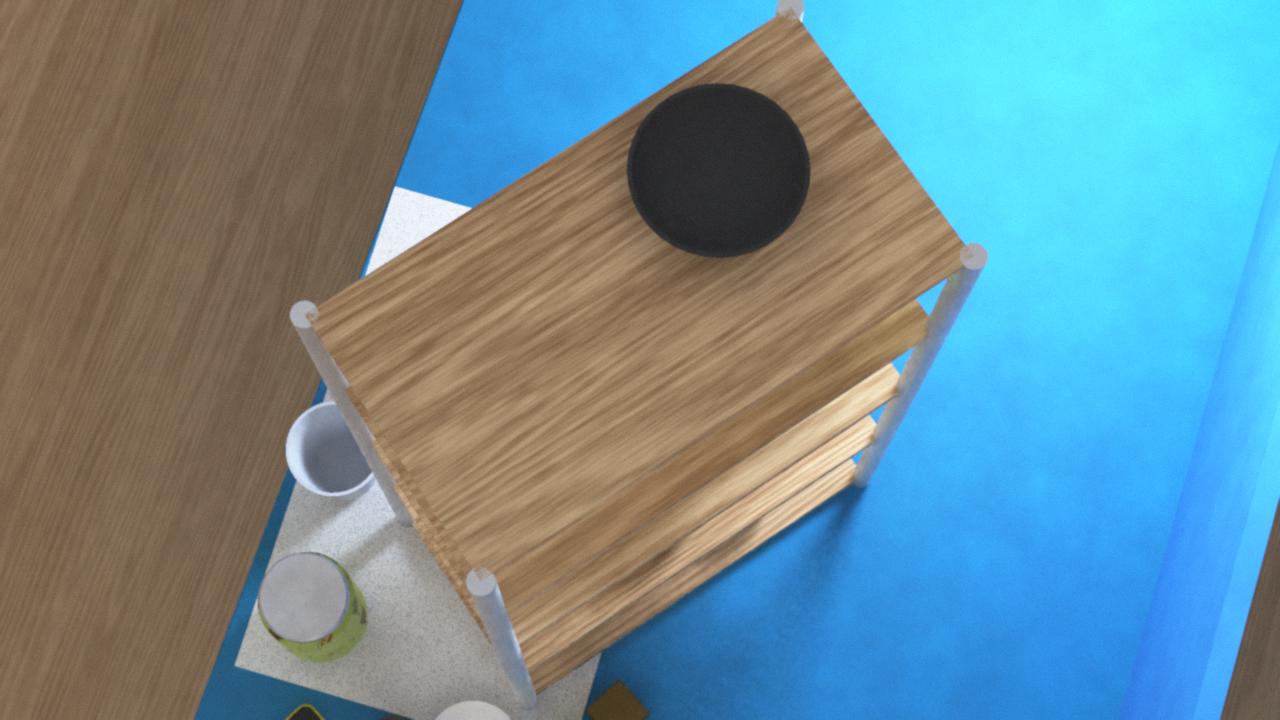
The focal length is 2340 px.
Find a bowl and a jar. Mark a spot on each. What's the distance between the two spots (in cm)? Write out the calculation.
Bowl: at (718, 170), depth ≈ 150.7 cm
Jar: at (312, 607), depth ≈ 204.5 cm
Difference in the image plane ≈ 47.7 cm
Depth difference = 204.5 - 150.7 = 53.8 cm
Distance = √(difference in the image plane² + depth difference²) = √(47.7² + 53.8²) = 71.9 cm
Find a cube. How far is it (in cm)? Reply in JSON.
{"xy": [617, 705], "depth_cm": 211.8}
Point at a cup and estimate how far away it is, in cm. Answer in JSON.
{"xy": [327, 454], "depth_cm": 221.0}
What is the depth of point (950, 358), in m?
2.24
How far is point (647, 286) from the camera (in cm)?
149.3
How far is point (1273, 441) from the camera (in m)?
1.89
